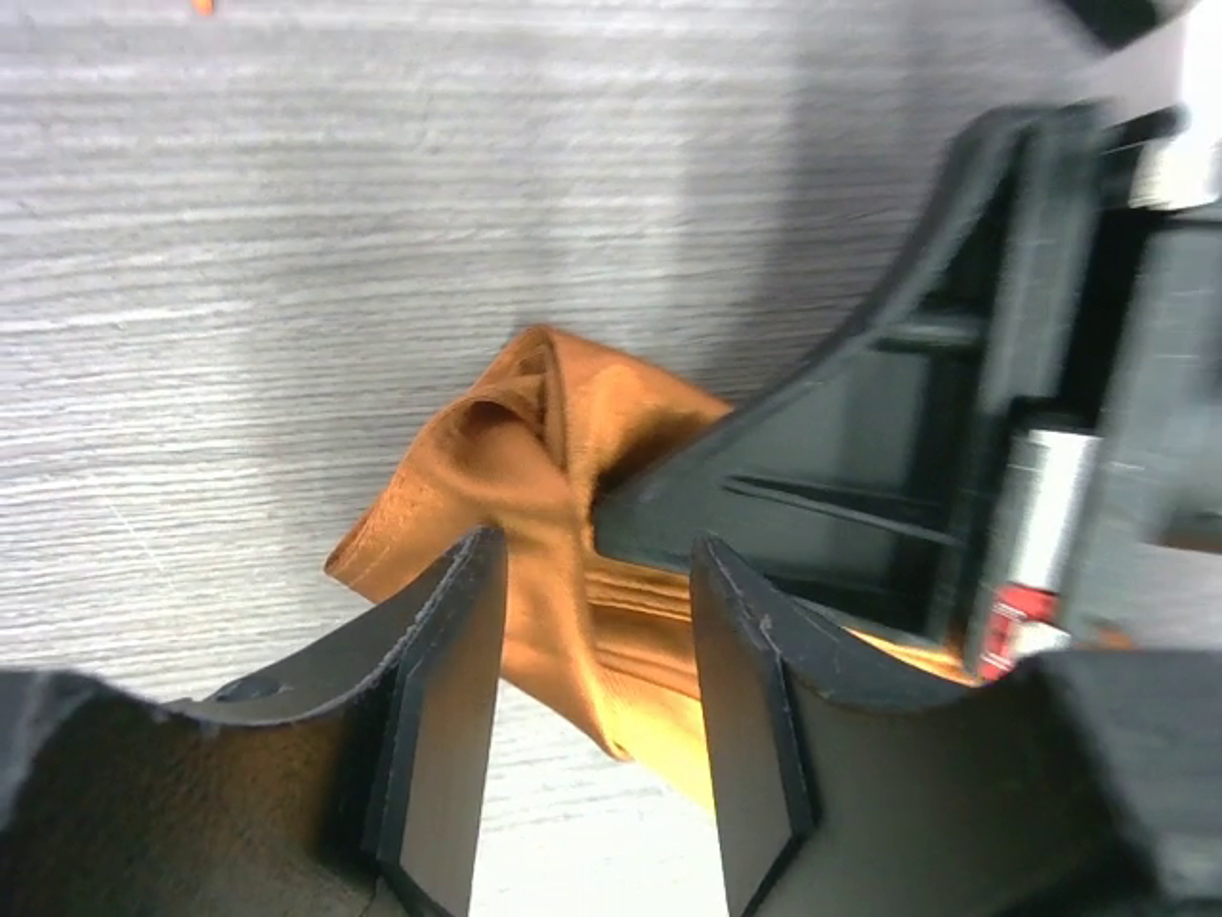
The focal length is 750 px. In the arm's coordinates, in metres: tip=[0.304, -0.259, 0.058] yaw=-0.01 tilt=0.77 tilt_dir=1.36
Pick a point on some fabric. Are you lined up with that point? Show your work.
Fabric: at (566, 415)
Going straight down, the gripper lands at: (563, 511)
Error right in the picture: about -0.002 m
Error up in the picture: about 0.026 m
Picture right, in the arm's axes = (cos(yaw), sin(yaw)) = (cos(-0.01), sin(-0.01)) = (1.000, -0.010)
Picture up, in the arm's axes = (-sin(yaw), cos(yaw)) = (0.010, 1.000)
Move = error right * picture right + error up * picture up = -0.002 * (1.000, -0.010) + 0.026 * (0.010, 1.000) = (-0.002, 0.026) m
New position = tip + move = (0.304, -0.259) + (-0.002, 0.026) = (0.302, -0.233) m
Length of the move = sqrt((-0.002)^2 + 0.026^2) = 0.026 m
Lined up (within 0.02 m)? 0.026 >= 0.02, so no
